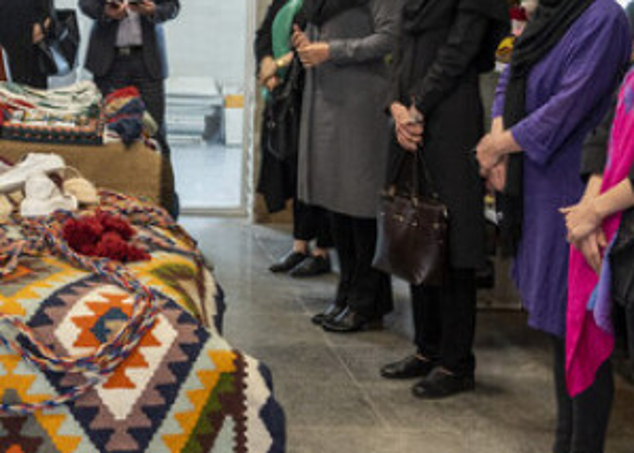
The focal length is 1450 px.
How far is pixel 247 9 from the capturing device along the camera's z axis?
8442 millimetres

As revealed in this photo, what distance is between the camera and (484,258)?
4.69 metres

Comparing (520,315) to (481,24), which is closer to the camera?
(481,24)

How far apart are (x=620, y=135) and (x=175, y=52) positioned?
18.6 feet

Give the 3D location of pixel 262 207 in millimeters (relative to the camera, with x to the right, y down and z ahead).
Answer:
(-312, -110, 8336)

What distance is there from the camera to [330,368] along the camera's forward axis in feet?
16.9

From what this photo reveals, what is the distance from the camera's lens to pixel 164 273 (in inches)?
126

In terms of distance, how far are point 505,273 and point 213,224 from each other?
2437 mm

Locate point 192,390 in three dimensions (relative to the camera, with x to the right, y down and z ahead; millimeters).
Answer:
(-224, 296, 2605)

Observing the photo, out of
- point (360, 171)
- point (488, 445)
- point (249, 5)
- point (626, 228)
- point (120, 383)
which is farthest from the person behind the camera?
point (249, 5)

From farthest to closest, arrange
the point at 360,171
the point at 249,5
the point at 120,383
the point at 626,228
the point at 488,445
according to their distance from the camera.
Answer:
1. the point at 249,5
2. the point at 360,171
3. the point at 488,445
4. the point at 626,228
5. the point at 120,383

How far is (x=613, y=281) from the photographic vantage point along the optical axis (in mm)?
3188

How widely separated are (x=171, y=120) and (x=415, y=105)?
4.17 metres

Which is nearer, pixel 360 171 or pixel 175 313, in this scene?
pixel 175 313

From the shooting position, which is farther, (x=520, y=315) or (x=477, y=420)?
(x=520, y=315)

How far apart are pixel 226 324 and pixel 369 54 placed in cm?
125

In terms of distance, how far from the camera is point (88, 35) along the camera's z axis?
8.38 m

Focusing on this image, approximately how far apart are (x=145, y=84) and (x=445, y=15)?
3.13 m

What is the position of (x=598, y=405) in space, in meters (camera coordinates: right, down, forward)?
(0.71, 0.45, 3.76)

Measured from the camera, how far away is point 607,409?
3.79 metres

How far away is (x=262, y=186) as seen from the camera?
276 inches

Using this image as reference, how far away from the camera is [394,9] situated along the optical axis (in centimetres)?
531

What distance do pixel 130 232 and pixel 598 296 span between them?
109 cm
